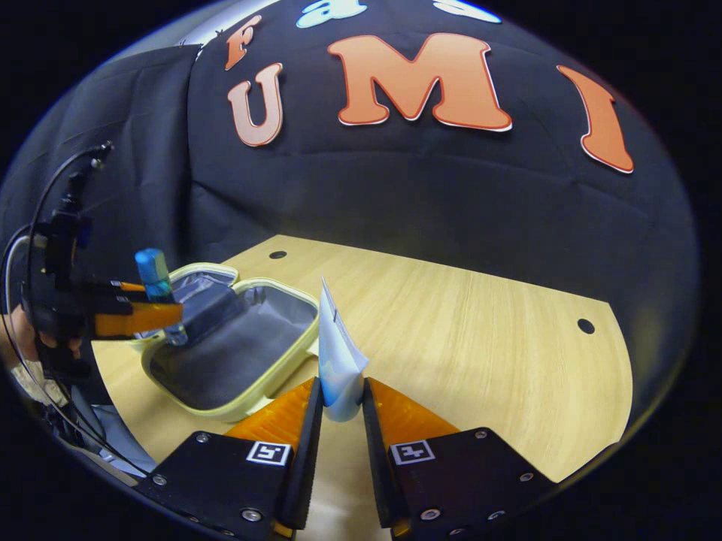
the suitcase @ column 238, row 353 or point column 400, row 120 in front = suitcase @ column 238, row 353
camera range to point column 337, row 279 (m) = 0.558
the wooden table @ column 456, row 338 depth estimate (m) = 0.381
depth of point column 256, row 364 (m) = 0.330
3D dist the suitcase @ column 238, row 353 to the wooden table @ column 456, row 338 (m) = 0.374
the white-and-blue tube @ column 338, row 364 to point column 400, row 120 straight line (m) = 0.505
